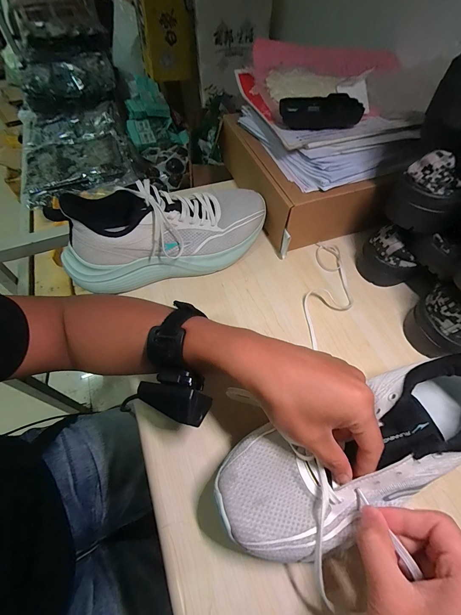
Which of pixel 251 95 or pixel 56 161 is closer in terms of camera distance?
pixel 251 95

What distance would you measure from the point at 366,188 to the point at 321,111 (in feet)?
0.405

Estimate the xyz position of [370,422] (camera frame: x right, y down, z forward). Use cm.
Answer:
(10.0, 8.2, 20.0)

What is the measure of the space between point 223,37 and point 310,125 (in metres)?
0.662

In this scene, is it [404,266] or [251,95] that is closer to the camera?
[404,266]

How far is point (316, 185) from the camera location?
37.2 centimetres

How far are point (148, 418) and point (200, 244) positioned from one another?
0.223 meters

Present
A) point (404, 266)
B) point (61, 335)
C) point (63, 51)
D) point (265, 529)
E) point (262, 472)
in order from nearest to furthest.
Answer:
point (265, 529) → point (262, 472) → point (61, 335) → point (404, 266) → point (63, 51)

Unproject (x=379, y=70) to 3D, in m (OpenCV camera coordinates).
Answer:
(0.264, -0.421, 0.498)

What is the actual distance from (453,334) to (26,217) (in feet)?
3.819

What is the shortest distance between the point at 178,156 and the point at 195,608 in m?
1.241

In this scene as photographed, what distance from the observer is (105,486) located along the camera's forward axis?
449 mm

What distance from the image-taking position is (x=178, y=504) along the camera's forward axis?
26.0 centimetres

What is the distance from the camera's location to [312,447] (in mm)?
208

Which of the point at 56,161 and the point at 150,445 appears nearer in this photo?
the point at 150,445

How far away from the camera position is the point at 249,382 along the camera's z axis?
0.692ft

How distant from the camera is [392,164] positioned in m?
0.394

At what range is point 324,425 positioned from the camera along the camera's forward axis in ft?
0.671

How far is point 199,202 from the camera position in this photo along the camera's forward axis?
38.4 centimetres

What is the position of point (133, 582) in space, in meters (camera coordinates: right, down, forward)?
(-0.141, 0.399, 0.407)

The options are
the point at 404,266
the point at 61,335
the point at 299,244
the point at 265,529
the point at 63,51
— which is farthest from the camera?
the point at 63,51

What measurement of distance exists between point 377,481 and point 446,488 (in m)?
0.121

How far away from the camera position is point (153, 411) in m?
0.299
